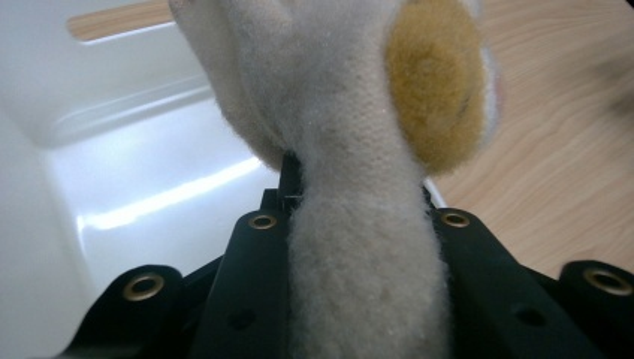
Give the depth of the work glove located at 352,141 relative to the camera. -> 0.074 metres
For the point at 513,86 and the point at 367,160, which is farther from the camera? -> The point at 513,86
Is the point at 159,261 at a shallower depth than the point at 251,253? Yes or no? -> No
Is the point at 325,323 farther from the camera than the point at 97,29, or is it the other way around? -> The point at 97,29
